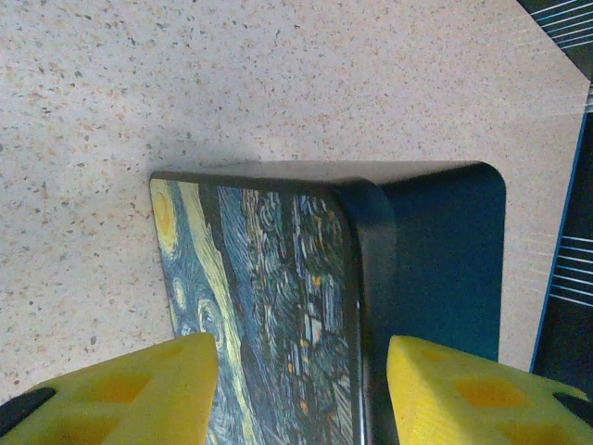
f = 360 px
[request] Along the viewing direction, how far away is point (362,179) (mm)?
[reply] 103 millimeters
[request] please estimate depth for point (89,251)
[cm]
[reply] 21.3 centimeters
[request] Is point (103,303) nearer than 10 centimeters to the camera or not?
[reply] no
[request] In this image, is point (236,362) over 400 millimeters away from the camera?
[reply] no
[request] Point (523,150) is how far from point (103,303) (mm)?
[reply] 552 millimeters
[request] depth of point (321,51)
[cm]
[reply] 28.8 centimeters
